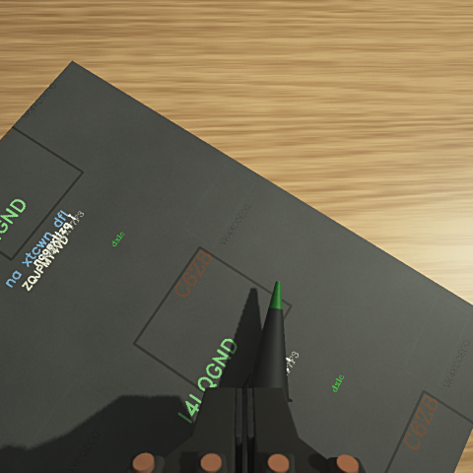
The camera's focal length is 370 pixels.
- alignment offset from the gripper axis to the book: Left: 0.030 metres, up: 0.015 metres.
- gripper tip distance to the surface at x=55, y=45: 0.200 metres.
- EE-frame delta to the surface at x=192, y=235: Left: 0.022 metres, up: 0.040 metres, forward: 0.056 metres.
